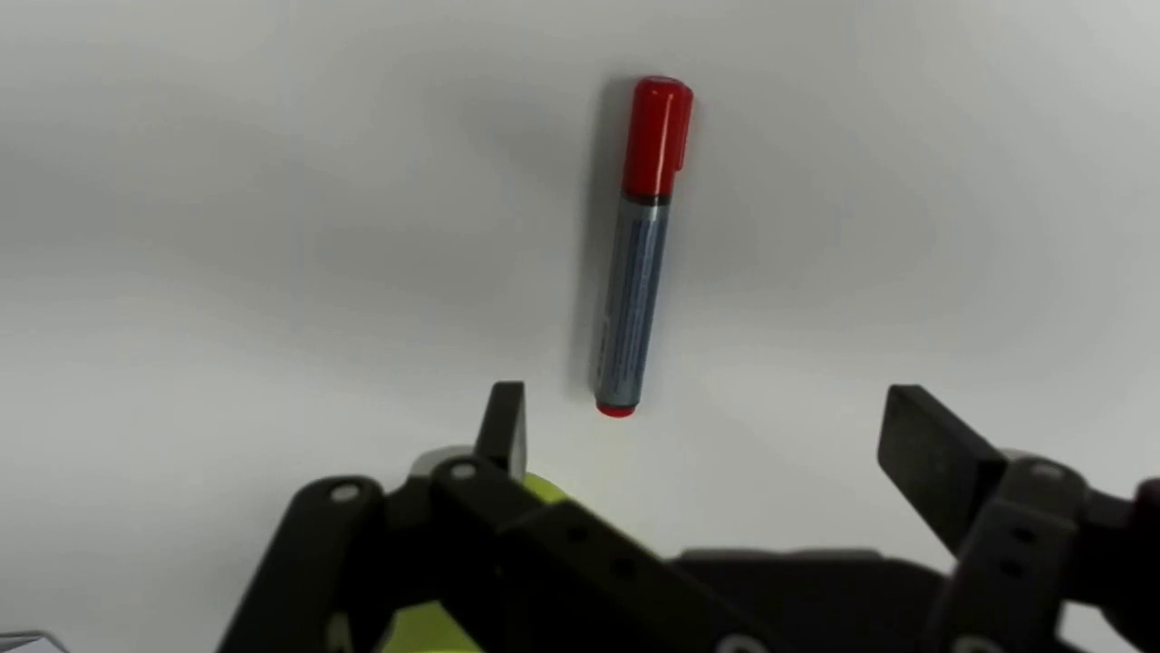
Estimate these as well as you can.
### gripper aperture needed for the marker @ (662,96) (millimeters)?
17 mm or so.

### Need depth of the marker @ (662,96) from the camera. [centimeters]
The camera is 21.3 cm from the marker @ (662,96).

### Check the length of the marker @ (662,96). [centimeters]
12.9 cm end to end.

